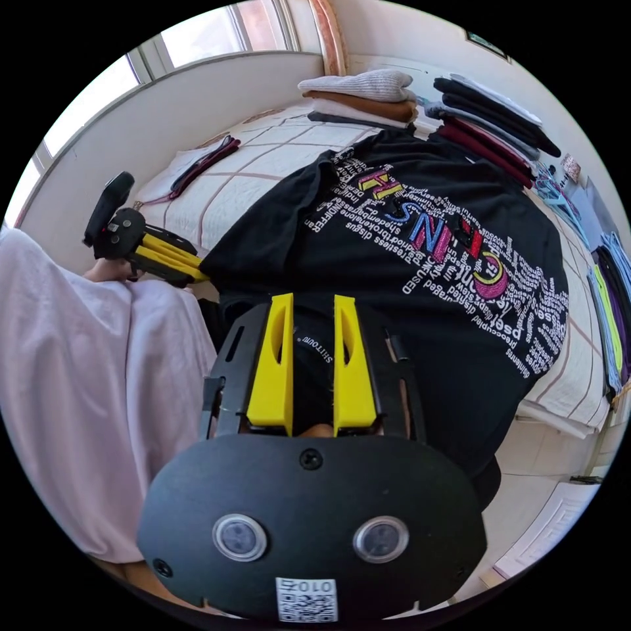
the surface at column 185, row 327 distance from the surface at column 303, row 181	252 mm
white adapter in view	no
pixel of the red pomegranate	not visible
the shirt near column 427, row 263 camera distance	185 mm
